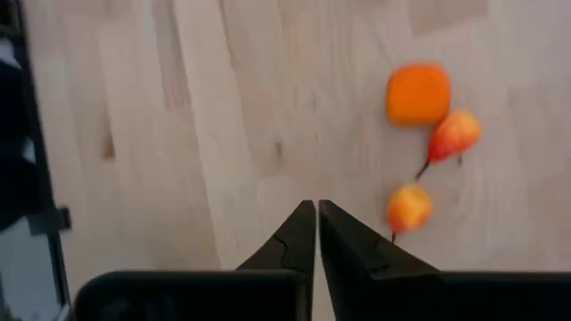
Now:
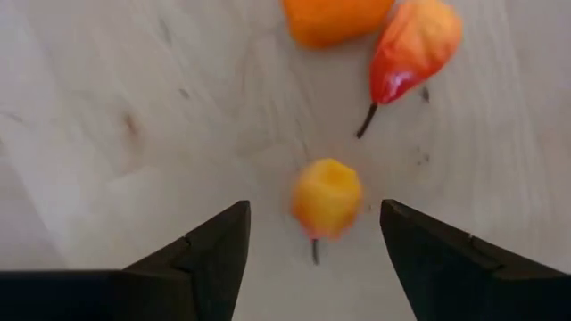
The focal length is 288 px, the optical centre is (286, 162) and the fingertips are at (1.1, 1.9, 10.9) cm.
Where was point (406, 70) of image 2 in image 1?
[449, 146]
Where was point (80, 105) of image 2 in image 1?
[252, 134]
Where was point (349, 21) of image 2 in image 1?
[421, 118]
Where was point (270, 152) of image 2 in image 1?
[361, 178]
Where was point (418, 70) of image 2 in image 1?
[456, 148]
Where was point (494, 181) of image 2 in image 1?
[500, 219]
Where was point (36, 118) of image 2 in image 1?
[224, 137]
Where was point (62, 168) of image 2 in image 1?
[230, 167]
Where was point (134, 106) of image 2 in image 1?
[284, 140]
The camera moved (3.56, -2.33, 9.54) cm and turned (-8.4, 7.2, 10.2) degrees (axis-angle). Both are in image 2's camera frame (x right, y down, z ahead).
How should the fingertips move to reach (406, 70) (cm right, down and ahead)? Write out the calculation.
Same point in image 1: (449, 146)
Lens distortion: small
Corrected for the turn = (449, 146) rotated by (8.4, -7.2, -10.2) degrees = (399, 81)
Parallax in y = 81 - 70 = 11 px
Pixels from centre = 81 - 162 = -81 px
Depth = (focal length × move down - pixels from centre × move ahead) / parallax = (288 × (-2.33) - (-81) × 9.54) / 11 = (-671.04 - (-772.74)) / 11 = 101.7 / 11 = 9.2 cm
Right of the camera = (x - centre x) × depth / focal length = (406 - 286) × 9.2 / 288 = 3.8 cm
Down from the camera = (y - centre y) × depth / focal length = (70 - 162) × 9.2 / 288 = -2.9 cm
Offset = (right, down, depth) - fingertips = (3.8, -2.9, 9.2) - (1.1, 1.9, 10.9) = (2.7, -4.8, -1.7) cm
Between the fingers? no
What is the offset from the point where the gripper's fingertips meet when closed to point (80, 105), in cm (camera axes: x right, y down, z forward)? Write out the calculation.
Same point in image 1: (252, 134)
Lens distortion: small
Corrected for the turn = (252, 134) rotated by (8.4, -7.2, -10.2) degrees = (205, 100)
Parallax in x = 205 - 80 = 125 px
Pixels from centre = 205 - 286 = -81 px
Depth = (focal length × move right - pixels from centre × move ahead) / parallax = (288 × 3.56 - (-81) × 9.54) / 125 = (1025.28 - (-772.74)) / 125 = 1798.02 / 125 = 14.4 cm
Right of the camera = (x - centre x) × depth / focal length = (80 - 286) × 14.4 / 288 = -10.3 cm
Down from the camera = (y - centre y) × depth / focal length = (105 - 162) × 14.4 / 288 = -2.9 cm
Offset = (right, down, depth) - fingertips = (-10.3, -2.9, 14.4) - (1.1, 1.9, 10.9) = (-11.4, -4.8, 3.5) cm
Between the fingers? no
